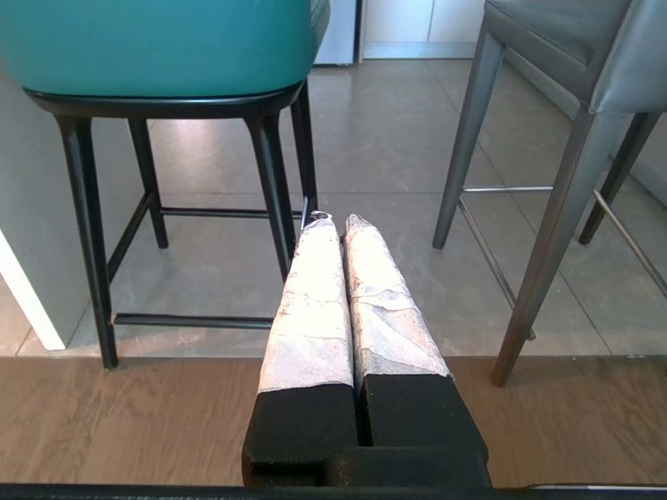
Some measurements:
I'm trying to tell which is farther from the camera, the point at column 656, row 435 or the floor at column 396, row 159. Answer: It would be the floor at column 396, row 159.
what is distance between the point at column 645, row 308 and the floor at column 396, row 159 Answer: ~83.9 cm
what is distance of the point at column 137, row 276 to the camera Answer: The depth is 108.2 cm.
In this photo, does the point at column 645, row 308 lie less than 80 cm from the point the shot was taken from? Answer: No.
